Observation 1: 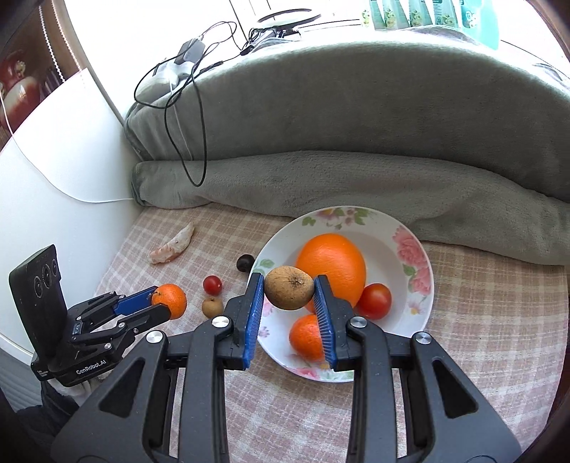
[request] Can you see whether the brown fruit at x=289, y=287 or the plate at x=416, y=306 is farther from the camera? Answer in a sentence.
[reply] My answer is the plate.
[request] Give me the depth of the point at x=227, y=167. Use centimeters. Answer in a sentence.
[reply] It's about 31 cm away.
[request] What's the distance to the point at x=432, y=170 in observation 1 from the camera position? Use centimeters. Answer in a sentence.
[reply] I'd estimate 18 cm.
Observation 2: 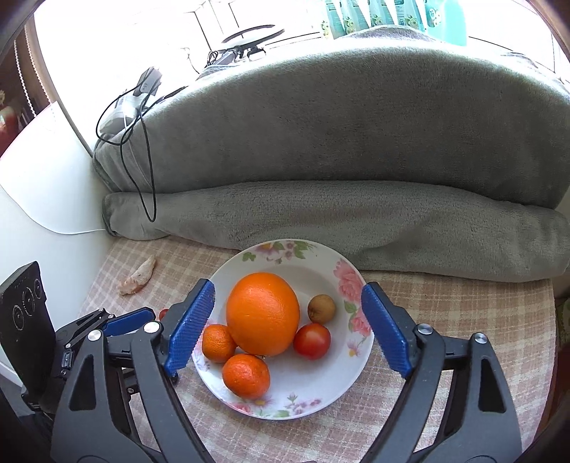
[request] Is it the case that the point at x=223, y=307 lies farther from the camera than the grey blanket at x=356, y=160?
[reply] yes
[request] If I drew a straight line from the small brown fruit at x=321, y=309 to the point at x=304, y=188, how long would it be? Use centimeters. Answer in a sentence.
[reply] I get 12 cm.
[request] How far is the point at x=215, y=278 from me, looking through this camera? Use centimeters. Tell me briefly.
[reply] About 23 cm from the camera.
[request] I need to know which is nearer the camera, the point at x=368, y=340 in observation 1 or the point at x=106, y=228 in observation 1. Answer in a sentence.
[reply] The point at x=368, y=340 in observation 1 is the nearer one.
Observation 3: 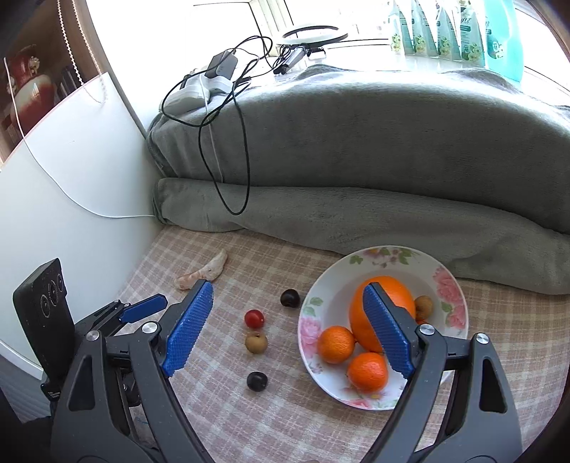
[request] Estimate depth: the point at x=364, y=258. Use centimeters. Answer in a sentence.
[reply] I'd estimate 24 cm.
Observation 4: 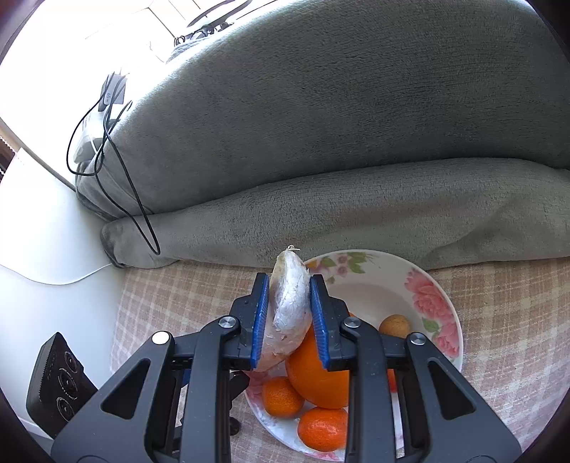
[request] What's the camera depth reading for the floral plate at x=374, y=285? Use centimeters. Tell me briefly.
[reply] Roughly 16 cm from the viewpoint.
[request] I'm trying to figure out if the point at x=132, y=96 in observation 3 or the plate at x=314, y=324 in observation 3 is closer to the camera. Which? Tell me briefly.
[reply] Should be the plate at x=314, y=324 in observation 3.
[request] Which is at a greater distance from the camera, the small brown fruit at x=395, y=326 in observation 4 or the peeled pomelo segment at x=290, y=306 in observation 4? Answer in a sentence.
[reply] The small brown fruit is more distant.
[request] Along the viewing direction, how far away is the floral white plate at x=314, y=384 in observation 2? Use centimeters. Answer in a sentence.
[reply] I'd say 14 cm.
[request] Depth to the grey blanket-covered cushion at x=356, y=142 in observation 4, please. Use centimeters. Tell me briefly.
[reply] Close to 14 cm.
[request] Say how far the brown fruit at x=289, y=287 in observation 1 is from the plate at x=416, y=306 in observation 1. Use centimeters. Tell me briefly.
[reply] About 13 cm apart.
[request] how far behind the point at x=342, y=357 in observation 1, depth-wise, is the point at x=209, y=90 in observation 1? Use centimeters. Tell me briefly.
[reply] Around 17 cm deeper.
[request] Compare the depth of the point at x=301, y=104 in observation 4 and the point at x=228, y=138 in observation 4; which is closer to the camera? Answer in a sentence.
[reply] It looks like the point at x=301, y=104 in observation 4 is nearer.
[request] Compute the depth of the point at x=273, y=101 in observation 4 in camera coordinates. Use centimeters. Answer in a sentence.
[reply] The camera is 12 cm from the point at x=273, y=101 in observation 4.
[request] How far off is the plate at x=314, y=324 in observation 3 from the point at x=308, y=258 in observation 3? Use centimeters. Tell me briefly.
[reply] approx 11 cm
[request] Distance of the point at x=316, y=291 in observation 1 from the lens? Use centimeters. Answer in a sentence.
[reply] It's roughly 11 cm from the lens.
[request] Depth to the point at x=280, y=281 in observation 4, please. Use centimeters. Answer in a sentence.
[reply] It's 12 cm away.
